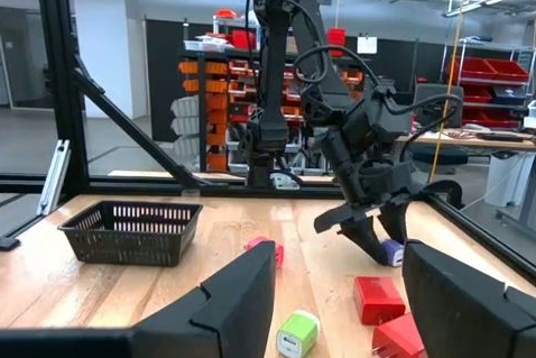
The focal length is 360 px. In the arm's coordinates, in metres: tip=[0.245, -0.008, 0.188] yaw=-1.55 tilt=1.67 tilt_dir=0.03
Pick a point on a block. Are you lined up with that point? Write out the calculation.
Block: at (393, 255)
Going straight down, the gripper lands: below the picture
Error right in the picture ≈ 0.124 m
Error up in the picture ≈ 0.374 m
Picture right, in the arm's axes = (cos(yaw), sin(yaw)) = (cos(-1.55), sin(-1.55)) = (0.021, -1.000)
Picture up, in the arm's axes = (-sin(yaw), cos(yaw)) = (1.000, 0.021)
Move = error right × picture right + error up × picture up = 0.124 × (0.021, -1.000) + 0.374 × (1.000, 0.021) = (0.377, -0.116) m
New position = tip + move = (0.245, -0.008) + (0.377, -0.116) = (0.622, -0.124) m
Distance to move = √(0.377² + (-0.116)²) = 0.394 m
Lined up (within 0.02 m)? 0.394 ≥ 0.02, so no
